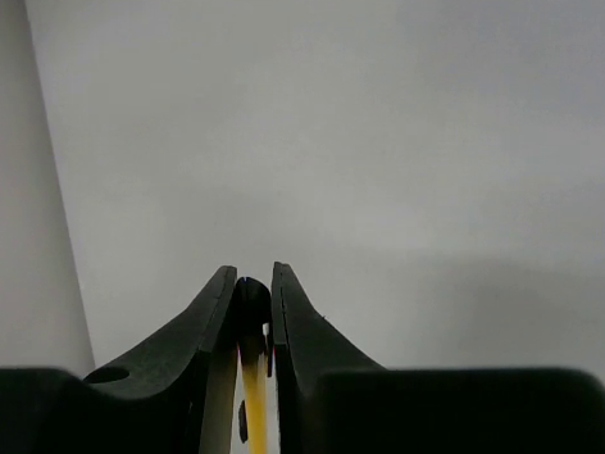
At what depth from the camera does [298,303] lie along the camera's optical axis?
0.362 ft

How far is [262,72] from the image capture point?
14.03 inches

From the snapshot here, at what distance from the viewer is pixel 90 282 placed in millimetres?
670

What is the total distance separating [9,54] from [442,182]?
2.254 feet

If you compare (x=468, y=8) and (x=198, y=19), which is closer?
(x=468, y=8)

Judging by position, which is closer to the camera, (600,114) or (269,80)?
(600,114)

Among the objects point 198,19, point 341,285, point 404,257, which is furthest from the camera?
point 198,19

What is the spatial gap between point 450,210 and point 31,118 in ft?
2.176

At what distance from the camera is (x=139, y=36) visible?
0.463 metres

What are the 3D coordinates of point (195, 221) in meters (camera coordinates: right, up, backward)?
(-0.098, 0.005, -0.457)

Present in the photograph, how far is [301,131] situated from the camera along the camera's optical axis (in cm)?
34.2

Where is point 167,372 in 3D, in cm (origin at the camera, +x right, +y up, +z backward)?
(-2.0, -2.1, -7.3)

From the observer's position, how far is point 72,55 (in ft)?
1.895

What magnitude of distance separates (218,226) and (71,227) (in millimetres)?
352

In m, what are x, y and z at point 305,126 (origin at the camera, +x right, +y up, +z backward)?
(0.002, 0.067, -0.338)

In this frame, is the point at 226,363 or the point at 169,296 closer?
the point at 226,363

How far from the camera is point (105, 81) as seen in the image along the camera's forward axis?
529mm

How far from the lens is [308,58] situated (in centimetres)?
32.4

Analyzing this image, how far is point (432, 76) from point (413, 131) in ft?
0.102

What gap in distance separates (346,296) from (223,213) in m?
0.137

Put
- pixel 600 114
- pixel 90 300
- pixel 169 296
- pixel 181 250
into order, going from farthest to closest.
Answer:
1. pixel 90 300
2. pixel 169 296
3. pixel 181 250
4. pixel 600 114

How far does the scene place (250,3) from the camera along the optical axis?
0.350m

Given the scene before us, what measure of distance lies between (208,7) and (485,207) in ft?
0.858
